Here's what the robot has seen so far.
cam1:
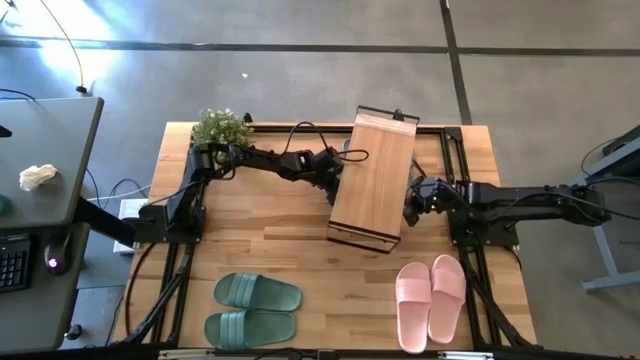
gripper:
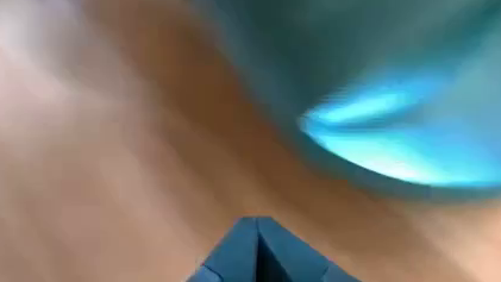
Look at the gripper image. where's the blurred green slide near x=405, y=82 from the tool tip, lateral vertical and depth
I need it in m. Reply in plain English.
In gripper coordinates, the offset from the fingertips to the blurred green slide near x=405, y=82 is 0.062 metres right, 0.033 metres up and 0.059 metres forward.
